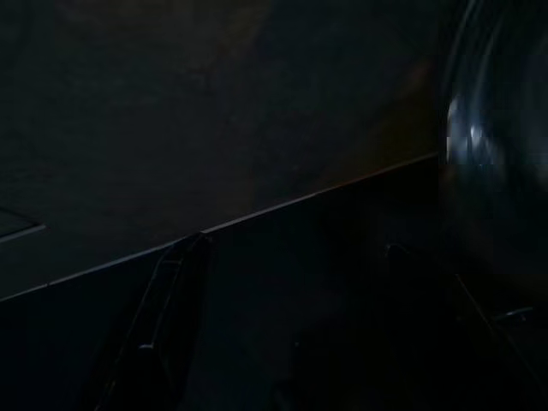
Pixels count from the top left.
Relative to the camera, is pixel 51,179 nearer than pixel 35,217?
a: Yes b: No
a
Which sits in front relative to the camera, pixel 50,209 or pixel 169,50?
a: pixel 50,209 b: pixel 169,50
b
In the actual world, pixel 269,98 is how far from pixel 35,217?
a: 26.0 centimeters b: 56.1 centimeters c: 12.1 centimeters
a
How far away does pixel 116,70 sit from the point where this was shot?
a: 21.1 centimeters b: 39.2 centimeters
a
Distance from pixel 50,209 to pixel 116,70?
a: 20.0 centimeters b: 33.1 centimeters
a
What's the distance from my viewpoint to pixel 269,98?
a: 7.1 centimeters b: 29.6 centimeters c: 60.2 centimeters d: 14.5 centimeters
b
